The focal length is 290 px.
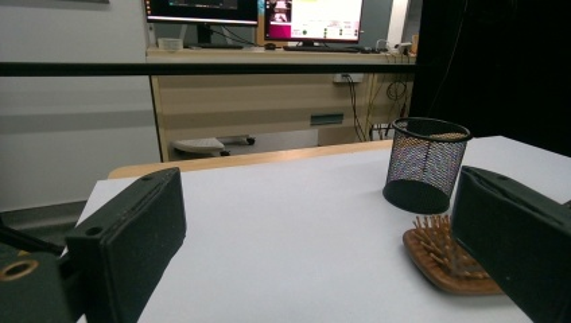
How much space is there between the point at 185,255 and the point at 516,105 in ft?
5.330

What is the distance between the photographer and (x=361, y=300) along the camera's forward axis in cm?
23.3

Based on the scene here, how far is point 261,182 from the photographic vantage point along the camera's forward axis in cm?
41.7

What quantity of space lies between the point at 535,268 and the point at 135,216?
9.3cm

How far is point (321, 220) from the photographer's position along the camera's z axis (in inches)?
13.19

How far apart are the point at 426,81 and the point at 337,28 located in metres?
0.663

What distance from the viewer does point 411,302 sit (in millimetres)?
232

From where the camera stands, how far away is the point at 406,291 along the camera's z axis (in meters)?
0.243

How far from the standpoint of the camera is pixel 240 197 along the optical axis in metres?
0.378

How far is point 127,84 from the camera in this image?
4.078ft

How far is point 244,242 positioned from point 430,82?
1468 mm

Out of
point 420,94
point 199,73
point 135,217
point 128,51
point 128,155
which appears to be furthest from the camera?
point 420,94

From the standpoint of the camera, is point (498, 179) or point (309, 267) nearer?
point (498, 179)

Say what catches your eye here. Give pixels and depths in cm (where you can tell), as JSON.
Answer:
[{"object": "mesh cup", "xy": [424, 164]}, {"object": "hairbrush", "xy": [443, 259], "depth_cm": 25.6}]

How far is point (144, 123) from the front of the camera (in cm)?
133.0

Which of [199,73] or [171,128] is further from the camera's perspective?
[171,128]

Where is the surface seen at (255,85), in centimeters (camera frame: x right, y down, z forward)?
(-15.7, -38.2, 146.9)

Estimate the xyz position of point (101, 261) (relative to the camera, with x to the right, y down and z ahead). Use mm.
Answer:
(-36, 20, 57)
